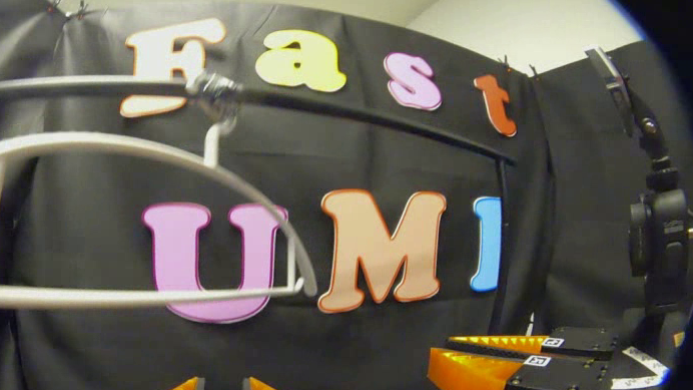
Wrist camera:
How far off is the thin dark rail at <39, 86> from whoever took this picture? A rough figure will do.

13 cm

Which of these is closer to the viewer: the point at <461, 80> or the point at <251, 24>?

The point at <251, 24>

Let me know the depth of the point at <184, 265>. A rough figure will do.

55 cm

